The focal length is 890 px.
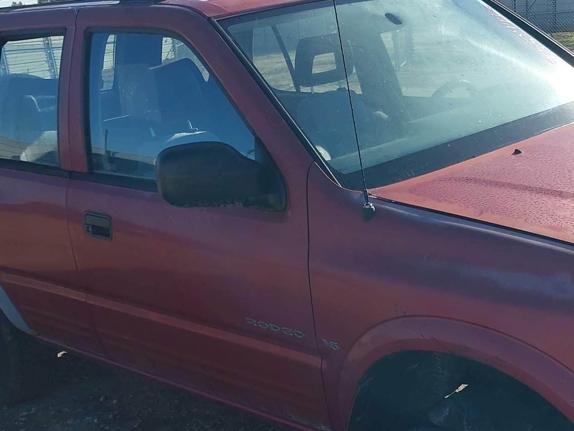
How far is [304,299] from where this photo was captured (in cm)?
288

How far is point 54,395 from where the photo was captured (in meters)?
4.94

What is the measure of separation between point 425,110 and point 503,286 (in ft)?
3.63

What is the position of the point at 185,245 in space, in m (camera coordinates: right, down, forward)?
(-0.35, 0.11, 3.25)

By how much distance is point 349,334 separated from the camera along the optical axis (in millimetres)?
2755

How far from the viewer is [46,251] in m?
3.99

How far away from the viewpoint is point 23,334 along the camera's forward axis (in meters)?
4.65

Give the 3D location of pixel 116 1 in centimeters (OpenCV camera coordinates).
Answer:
(-69, -87, 386)

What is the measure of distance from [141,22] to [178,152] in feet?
2.94

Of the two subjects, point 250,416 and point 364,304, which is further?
point 250,416

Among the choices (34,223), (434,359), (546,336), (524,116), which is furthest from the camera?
(34,223)

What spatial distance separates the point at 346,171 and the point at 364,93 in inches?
16.7

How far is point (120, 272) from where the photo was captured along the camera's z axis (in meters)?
3.60

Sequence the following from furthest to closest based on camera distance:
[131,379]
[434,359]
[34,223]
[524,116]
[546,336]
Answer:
1. [131,379]
2. [34,223]
3. [524,116]
4. [434,359]
5. [546,336]

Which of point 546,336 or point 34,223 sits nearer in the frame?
point 546,336

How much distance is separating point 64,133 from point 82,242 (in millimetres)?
452

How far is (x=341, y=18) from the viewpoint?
347 centimetres

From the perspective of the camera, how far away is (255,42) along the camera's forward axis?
3261 millimetres

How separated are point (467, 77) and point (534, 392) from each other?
154 centimetres

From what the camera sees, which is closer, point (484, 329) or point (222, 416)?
point (484, 329)

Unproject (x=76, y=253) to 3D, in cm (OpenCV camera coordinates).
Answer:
(-85, 16, 380)

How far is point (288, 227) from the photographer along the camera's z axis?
9.49 ft

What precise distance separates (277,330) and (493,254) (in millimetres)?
931
